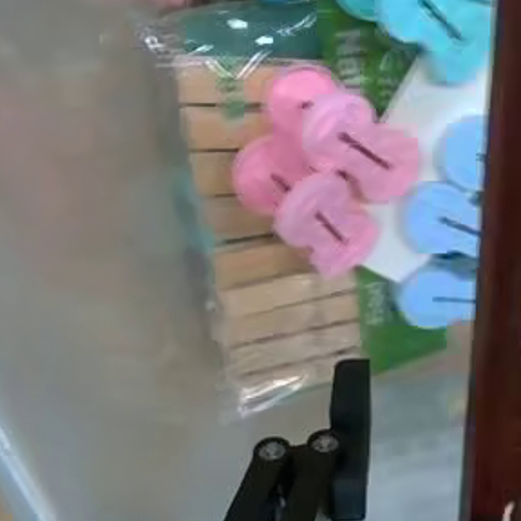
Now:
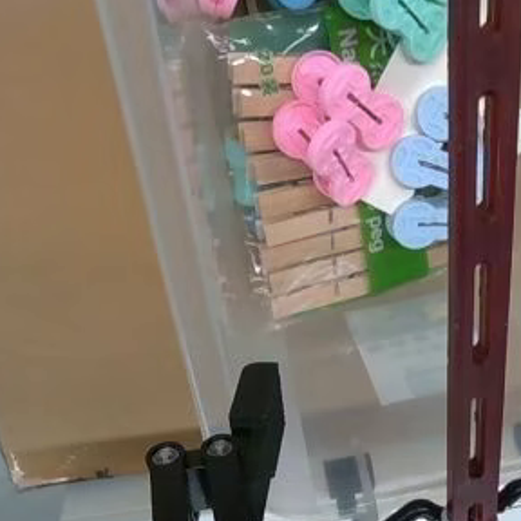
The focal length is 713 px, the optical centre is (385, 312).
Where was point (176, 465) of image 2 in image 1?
on the gripper
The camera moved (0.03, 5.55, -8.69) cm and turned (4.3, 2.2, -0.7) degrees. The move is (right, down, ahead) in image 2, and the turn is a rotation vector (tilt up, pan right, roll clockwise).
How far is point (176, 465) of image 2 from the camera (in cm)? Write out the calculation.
In image 1: it moves with the camera, so can't triangulate
Depth ≈ 14.9 cm
